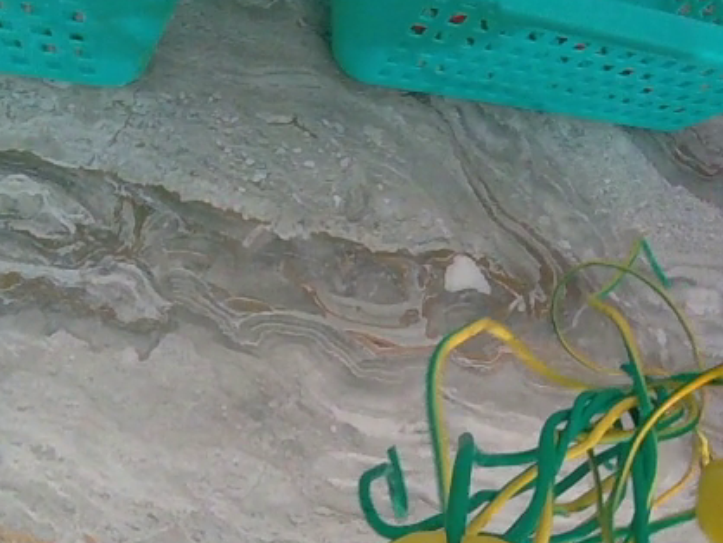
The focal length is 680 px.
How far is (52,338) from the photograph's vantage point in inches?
9.67

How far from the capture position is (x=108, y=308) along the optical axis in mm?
254

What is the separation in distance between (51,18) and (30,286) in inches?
3.50

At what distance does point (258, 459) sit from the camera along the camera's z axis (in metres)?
0.247

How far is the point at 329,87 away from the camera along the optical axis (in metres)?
0.313

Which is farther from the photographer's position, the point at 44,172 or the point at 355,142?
the point at 355,142

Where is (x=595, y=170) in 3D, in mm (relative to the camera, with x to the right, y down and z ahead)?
(120, -52, 339)

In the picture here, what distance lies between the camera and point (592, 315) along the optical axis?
307mm

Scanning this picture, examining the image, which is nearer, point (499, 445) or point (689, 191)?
point (499, 445)

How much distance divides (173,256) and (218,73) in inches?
3.36

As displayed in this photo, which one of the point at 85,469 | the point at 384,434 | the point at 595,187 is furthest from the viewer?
the point at 595,187

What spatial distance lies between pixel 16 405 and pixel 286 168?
0.133 metres

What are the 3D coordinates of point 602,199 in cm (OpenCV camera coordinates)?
(12.2, -3.6, 33.4)

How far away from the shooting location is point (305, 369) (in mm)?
264

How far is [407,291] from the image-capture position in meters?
0.287

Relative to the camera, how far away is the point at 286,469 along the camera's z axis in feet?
0.815

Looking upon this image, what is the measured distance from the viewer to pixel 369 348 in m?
0.274

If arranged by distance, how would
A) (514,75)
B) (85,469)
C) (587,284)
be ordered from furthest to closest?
(587,284) → (514,75) → (85,469)

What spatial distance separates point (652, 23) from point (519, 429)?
16.4 cm

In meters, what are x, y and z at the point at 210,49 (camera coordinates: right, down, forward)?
(-0.063, -0.094, 0.304)

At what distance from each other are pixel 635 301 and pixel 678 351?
3.3cm

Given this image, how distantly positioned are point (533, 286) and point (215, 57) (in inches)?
6.68

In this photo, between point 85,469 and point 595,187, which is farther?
point 595,187
